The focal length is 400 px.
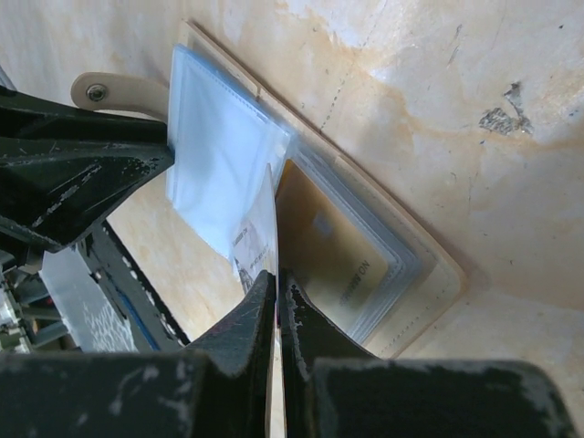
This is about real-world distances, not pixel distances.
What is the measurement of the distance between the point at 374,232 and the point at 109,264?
1.210ft

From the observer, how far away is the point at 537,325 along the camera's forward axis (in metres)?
0.11

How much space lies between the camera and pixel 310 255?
154mm

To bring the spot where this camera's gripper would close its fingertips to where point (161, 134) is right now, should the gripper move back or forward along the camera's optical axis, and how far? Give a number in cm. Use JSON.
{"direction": "forward", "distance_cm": 5.9}

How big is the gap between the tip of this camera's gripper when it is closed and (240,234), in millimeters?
49

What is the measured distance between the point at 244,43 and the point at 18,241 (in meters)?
0.16

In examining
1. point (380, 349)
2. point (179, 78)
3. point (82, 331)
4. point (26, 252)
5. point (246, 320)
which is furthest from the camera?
point (82, 331)

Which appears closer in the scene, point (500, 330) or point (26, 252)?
point (500, 330)

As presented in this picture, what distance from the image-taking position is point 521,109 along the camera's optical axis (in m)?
0.09

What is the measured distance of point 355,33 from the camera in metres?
0.12

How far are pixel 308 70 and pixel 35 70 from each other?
395mm

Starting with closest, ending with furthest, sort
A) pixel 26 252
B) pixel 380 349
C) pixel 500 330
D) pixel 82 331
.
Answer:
pixel 500 330 → pixel 380 349 → pixel 26 252 → pixel 82 331

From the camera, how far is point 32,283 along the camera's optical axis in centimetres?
314.9

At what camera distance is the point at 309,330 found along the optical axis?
87mm

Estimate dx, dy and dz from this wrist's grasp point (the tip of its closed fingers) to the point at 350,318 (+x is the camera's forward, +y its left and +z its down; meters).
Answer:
(0.001, -0.027, 0.016)

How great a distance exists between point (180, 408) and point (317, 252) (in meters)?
0.12

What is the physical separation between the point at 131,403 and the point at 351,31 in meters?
0.12

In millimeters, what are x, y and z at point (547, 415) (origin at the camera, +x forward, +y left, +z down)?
(31, -20, 15)

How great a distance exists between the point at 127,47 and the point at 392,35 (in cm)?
18.2

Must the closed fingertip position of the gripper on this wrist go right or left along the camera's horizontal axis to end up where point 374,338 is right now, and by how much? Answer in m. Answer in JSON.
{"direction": "right", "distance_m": 0.037}

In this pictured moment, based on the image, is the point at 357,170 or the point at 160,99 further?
the point at 160,99

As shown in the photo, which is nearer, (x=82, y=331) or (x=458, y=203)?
(x=458, y=203)

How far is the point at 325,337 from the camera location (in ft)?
0.27

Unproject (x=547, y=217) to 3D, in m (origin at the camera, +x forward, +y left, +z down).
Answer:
(0.095, -0.062, 0.000)

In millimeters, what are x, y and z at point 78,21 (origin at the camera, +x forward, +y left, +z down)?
(276, 151, -139)

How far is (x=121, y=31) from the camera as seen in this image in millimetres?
230

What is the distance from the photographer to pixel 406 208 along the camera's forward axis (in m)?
0.12
